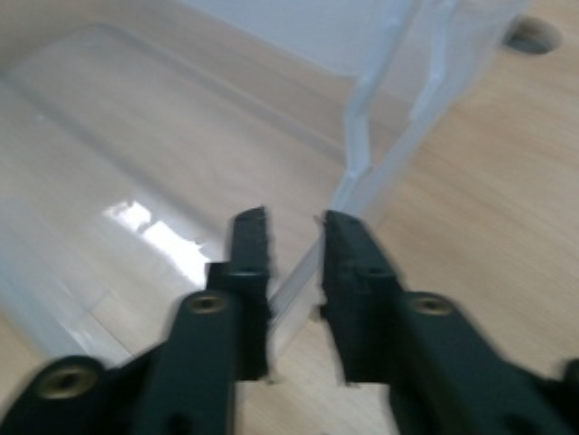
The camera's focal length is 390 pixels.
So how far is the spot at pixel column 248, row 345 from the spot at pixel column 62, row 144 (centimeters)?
25.1

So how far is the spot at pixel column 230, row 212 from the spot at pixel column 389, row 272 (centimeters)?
17.0

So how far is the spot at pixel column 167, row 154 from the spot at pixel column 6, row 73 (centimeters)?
17.3

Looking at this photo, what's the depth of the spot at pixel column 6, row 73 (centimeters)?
30.3

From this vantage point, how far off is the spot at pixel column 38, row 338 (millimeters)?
196

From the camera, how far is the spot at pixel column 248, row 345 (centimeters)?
8.1

